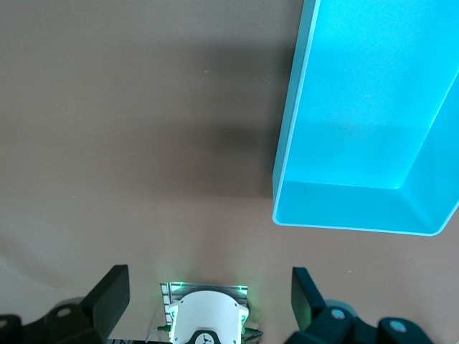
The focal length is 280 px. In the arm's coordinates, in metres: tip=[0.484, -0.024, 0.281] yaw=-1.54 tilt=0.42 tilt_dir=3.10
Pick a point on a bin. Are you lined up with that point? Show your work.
Bin: at (351, 208)
Going straight down, the gripper lands at: (227, 116)
Gap right in the image ≈ 0.188 m
Gap up in the image ≈ -0.126 m
Image right, in the arm's axes = (cos(yaw), sin(yaw)) = (cos(-1.54), sin(-1.54)) = (0.031, -1.000)
Image up, in the arm's axes = (-sin(yaw), cos(yaw)) = (1.000, 0.031)
Move = gap right · image right + gap up · image up = 0.188 · (0.031, -1.000) + (-0.126) · (1.000, 0.031) = (-0.120, -0.192) m
Goal = tip + move = (0.484, -0.024) + (-0.120, -0.192) = (0.364, -0.216) m
Length of the move = √((-0.120)² + (-0.192)²) = 0.226 m
Lined up (within 0.02 m)? 0.226 ≥ 0.02, so no
